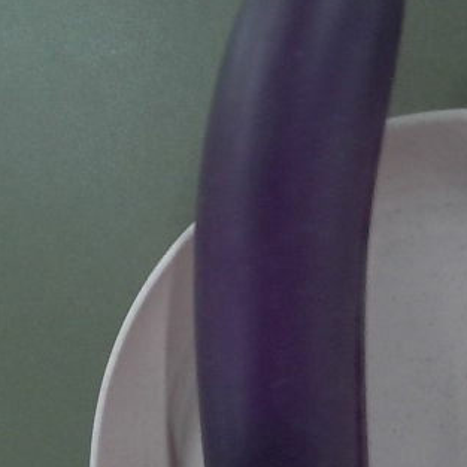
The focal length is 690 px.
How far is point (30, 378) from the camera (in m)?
0.27
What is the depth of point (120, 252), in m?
0.25
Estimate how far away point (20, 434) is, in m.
0.27
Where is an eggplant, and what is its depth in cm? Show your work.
Location: (306, 73)
Edges: (195, 251), (365, 259)
Apparent span = √((365 - 195)² + (259 - 251)²) = 170 px
Physical span ≈ 4.0 cm
Depth = focal length · physical span / apparent span = 690 · 4.0 / 170 = 16.2 cm
